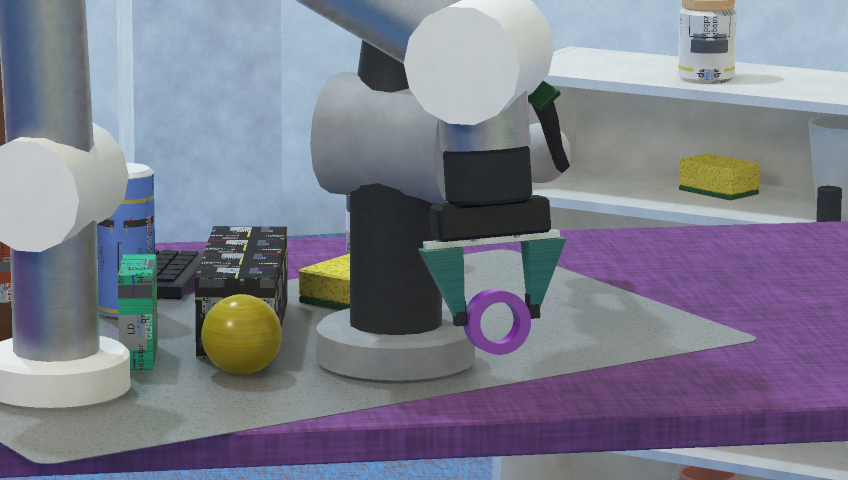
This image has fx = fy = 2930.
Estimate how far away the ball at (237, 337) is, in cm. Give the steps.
True span ≈ 6.5 cm
Endpoints: (213, 362), (269, 306)
Span in pixels = √((269 - 213)² + (362 - 306)²) = 79 px
Depth = focal length × true span / span in pixels = 2930 × 6.5 / 79 = 241.1 cm
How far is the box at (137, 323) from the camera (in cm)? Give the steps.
True span ≈ 10.3 cm
Endpoints: (136, 254), (138, 369)
Span in pixels = √((138 - 136)² + (369 - 254)²) = 115 px
Depth = focal length × true span / span in pixels = 2930 × 10.3 / 115 = 262.4 cm
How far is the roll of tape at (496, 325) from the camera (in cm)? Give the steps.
True span ≈ 4.8 cm
Endpoints: (493, 353), (502, 290)
Span in pixels = √((502 - 493)² + (353 - 290)²) = 64 px
Depth = focal length × true span / span in pixels = 2930 × 4.8 / 64 = 219.8 cm
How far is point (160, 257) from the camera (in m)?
2.772
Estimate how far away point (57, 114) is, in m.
2.305
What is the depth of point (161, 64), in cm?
474.5
